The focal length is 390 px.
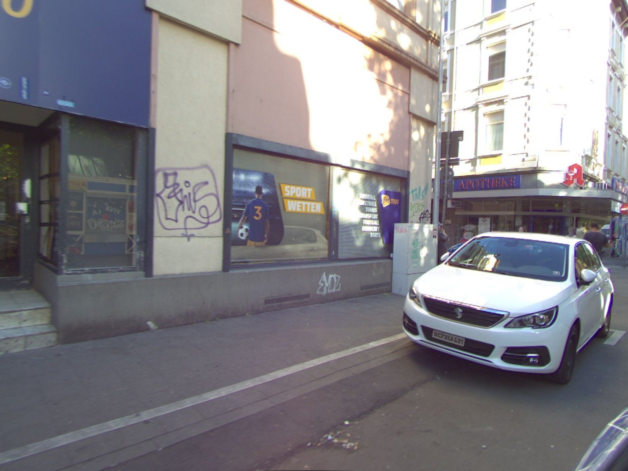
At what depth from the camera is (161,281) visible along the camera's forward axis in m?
4.91

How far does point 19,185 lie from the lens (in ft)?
16.5

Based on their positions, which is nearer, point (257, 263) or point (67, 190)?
point (67, 190)

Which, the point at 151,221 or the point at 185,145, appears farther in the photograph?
the point at 185,145

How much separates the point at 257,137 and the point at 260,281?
210 cm

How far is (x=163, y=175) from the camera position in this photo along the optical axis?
5.02m

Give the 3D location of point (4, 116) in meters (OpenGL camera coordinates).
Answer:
(-3.94, 1.45, -4.88)

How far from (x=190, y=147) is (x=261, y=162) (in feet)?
4.05

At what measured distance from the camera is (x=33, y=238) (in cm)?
515

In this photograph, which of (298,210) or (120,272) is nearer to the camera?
(120,272)

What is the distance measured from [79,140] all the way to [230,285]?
260 centimetres

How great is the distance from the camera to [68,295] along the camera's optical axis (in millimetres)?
4188

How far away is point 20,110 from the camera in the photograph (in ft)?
16.4

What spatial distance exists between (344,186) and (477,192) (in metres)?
14.0

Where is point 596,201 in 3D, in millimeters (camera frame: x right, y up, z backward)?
(15211, 1778, -21277)

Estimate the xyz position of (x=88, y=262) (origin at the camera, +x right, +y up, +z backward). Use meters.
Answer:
(-2.74, -0.32, -4.69)

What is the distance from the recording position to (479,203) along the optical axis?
2436cm

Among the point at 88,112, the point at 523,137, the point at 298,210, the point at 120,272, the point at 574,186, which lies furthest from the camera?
the point at 523,137

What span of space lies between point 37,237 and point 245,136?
10.2ft

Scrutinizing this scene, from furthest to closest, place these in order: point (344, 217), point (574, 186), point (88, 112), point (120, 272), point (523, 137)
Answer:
point (523, 137) > point (574, 186) > point (344, 217) > point (120, 272) > point (88, 112)

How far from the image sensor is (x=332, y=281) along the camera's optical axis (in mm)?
7089

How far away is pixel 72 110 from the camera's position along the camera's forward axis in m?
4.20

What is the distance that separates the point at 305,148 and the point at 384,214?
2642 millimetres
